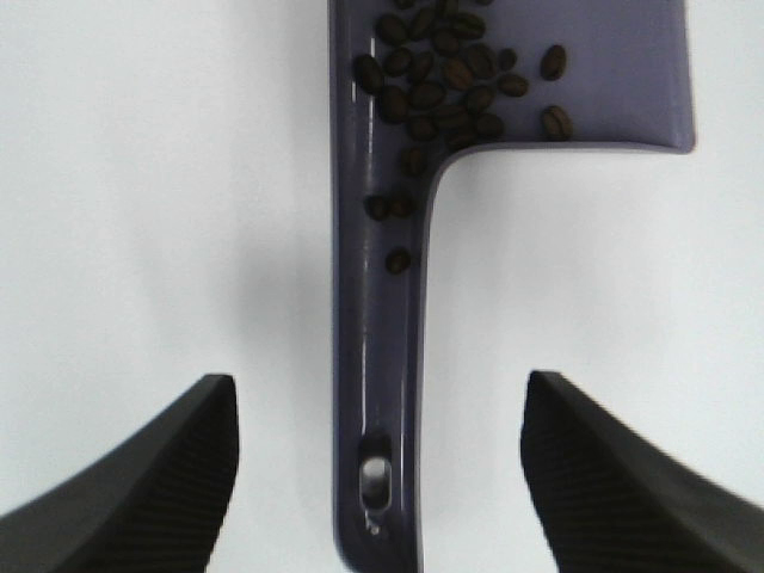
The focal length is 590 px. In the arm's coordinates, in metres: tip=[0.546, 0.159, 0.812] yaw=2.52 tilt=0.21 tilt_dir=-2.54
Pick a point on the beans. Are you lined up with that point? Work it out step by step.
Beans: pixel (455, 72)
Spot straight below the gripper: (357, 310)
Error right in the image ≈ 0.030 m
Error up in the image ≈ 0.079 m
Image right, in the arm's axes = (cos(yaw), sin(yaw)) = (cos(2.52), sin(2.52)) = (-0.813, 0.582)
Image up, in the arm's axes = (-sin(yaw), cos(yaw)) = (-0.582, -0.813)
Move = error right · image right + error up · image up = 0.030 · (-0.813, 0.582) + 0.079 · (-0.582, -0.813) = (-0.070, -0.047) m
Target = tip + move = (0.546, 0.159) + (-0.070, -0.047) = (0.476, 0.112) m
Distance to move = √((-0.070)² + (-0.047)²) = 0.084 m
Lined up (within 0.02 m)? 0.084 ≥ 0.02, so no
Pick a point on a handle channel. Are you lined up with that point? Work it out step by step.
Handle channel: pixel (376, 359)
Spot straight below the gripper: (357, 310)
Error right in the image ≈ 0.006 m
Error up in the image ≈ -0.018 m
Image right, in the arm's axes = (cos(yaw), sin(yaw)) = (cos(2.52), sin(2.52)) = (-0.813, 0.582)
Image up, in the arm's axes = (-sin(yaw), cos(yaw)) = (-0.582, -0.813)
Move = error right · image right + error up · image up = 0.006 · (-0.813, 0.582) + (-0.018) · (-0.582, -0.813) = (0.006, 0.018) m
Target = tip + move = (0.546, 0.159) + (0.006, 0.018) = (0.552, 0.177) m
Distance to move = √(0.006² + 0.018²) = 0.019 m
Lined up (within 0.02 m)? 0.019 < 0.02, so yes
